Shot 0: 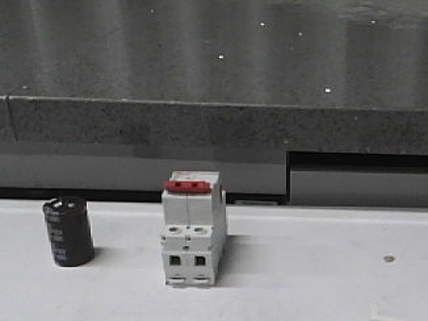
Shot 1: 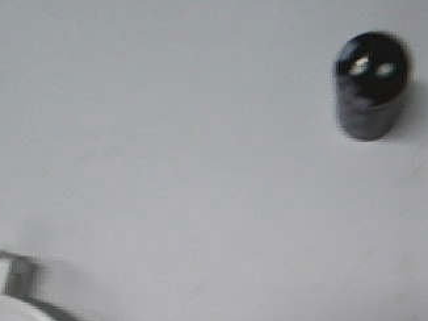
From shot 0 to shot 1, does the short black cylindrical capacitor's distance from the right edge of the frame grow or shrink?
Shrink
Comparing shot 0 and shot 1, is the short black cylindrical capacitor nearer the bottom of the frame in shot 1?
No
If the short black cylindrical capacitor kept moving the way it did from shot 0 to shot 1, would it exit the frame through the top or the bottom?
The top
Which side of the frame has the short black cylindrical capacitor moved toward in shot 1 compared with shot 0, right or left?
Right
